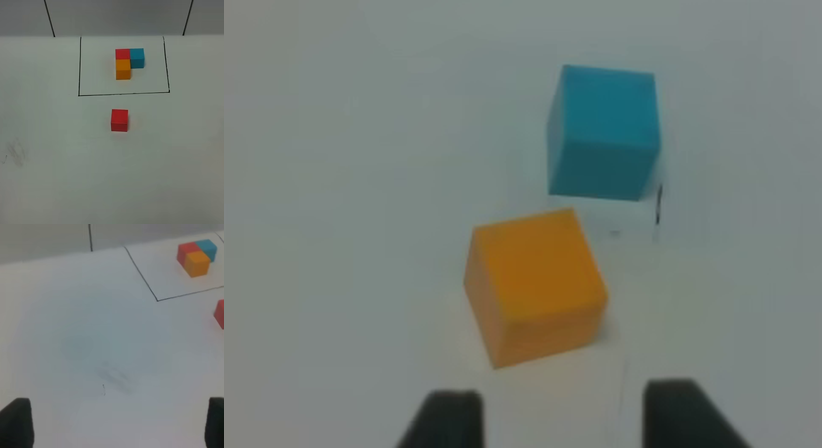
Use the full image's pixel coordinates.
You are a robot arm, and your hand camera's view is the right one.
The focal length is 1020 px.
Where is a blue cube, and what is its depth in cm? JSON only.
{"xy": [605, 129], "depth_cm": 41.5}
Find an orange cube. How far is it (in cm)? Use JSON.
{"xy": [537, 287], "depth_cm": 36.7}
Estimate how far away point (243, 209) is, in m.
0.42
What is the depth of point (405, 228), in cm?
42.1
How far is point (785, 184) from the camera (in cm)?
46.4
